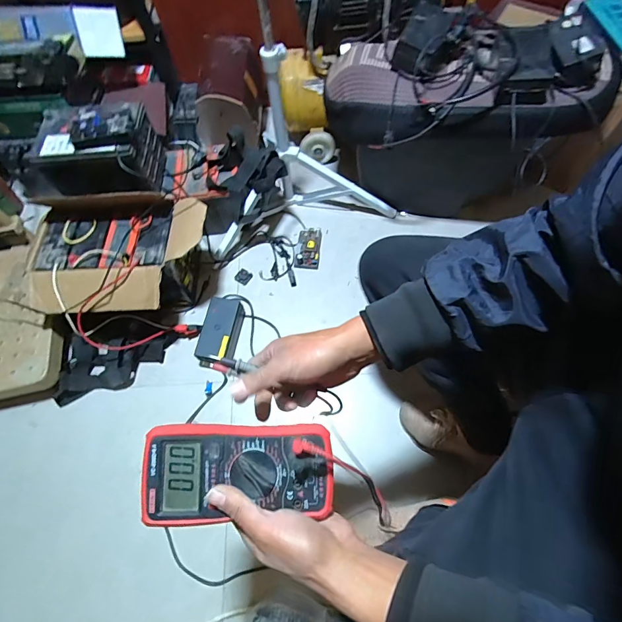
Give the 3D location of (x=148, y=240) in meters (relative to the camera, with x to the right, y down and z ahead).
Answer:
(-0.382, -0.167, 0.864)

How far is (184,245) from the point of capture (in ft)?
2.664

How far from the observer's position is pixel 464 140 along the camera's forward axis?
2.653ft

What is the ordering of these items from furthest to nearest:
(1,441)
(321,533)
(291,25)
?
(291,25) → (1,441) → (321,533)

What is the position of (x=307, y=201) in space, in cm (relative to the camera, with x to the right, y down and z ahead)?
(-1.1, -33.5, 112.1)

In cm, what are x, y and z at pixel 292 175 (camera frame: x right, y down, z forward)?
(-5.6, -42.2, 114.5)

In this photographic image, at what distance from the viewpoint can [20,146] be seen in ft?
3.333

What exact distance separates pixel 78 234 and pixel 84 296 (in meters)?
0.187

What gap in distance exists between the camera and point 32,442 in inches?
33.99

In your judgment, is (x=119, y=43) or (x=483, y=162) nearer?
(x=483, y=162)

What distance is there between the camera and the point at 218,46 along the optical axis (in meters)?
1.050

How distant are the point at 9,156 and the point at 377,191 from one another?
102.7 cm

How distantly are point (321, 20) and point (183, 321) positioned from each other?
0.829m

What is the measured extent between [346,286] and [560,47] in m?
0.666

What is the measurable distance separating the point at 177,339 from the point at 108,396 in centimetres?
20.9

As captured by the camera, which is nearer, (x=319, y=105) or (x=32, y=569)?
(x=32, y=569)

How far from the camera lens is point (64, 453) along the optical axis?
853 mm

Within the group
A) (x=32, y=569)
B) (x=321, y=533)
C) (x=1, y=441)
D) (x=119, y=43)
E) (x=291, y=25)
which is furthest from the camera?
(x=291, y=25)

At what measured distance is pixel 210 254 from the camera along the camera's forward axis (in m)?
1.043

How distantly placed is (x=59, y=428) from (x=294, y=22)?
1.359 m

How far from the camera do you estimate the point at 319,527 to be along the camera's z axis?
0.337m

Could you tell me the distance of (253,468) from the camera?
0.359m
